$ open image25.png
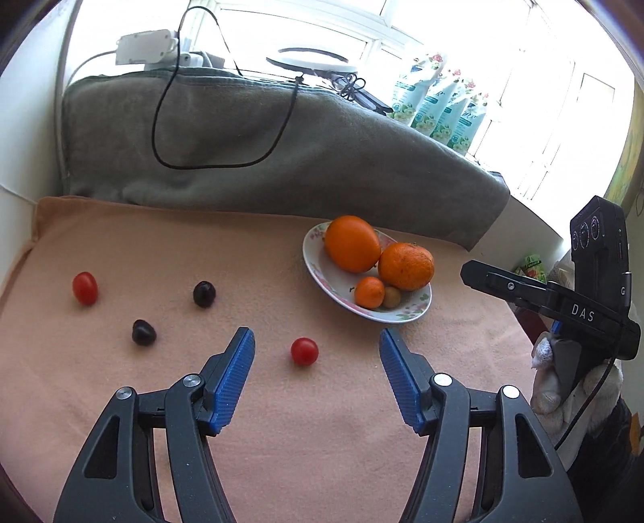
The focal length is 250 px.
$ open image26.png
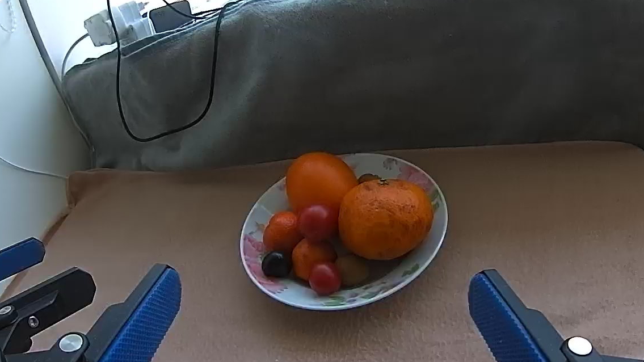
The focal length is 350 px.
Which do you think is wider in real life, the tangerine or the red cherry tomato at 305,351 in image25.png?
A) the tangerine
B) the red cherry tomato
A)
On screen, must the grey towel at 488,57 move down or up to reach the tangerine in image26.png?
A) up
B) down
B)
